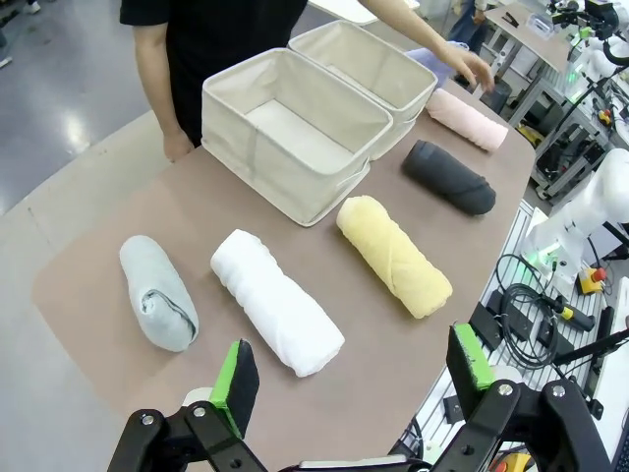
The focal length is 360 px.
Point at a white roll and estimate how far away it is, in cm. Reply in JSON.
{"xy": [291, 322], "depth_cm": 48.2}
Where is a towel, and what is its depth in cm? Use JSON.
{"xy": [171, 331], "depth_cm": 42.8}
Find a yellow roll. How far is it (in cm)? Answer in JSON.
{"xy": [385, 246], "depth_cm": 59.6}
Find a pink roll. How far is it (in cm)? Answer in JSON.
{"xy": [444, 107], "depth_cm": 85.6}
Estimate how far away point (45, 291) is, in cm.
42.5
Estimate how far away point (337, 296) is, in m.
0.616
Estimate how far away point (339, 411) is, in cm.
51.2
